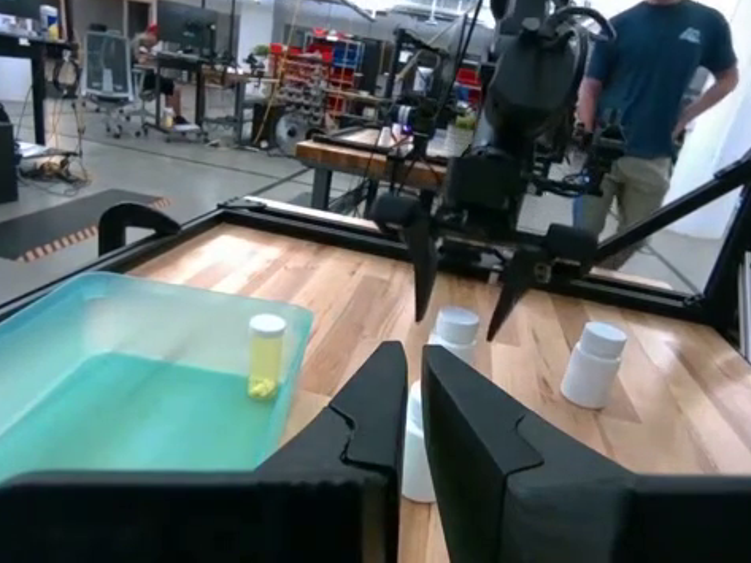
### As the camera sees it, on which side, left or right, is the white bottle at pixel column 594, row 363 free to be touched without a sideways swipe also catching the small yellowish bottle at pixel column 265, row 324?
right

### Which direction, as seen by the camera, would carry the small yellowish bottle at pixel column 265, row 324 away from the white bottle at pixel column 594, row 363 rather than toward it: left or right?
left

